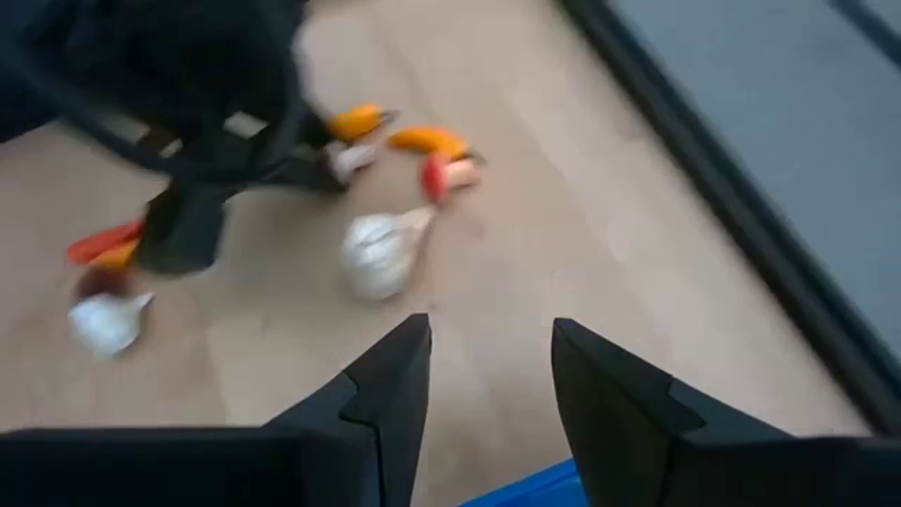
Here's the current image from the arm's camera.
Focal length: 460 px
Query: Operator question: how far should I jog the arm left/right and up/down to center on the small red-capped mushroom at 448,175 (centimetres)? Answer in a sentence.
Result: Jog 1.4 centimetres to the left and 0.6 centimetres up.
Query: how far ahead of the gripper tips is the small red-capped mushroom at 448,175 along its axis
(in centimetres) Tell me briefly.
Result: Around 16.7 centimetres to go.
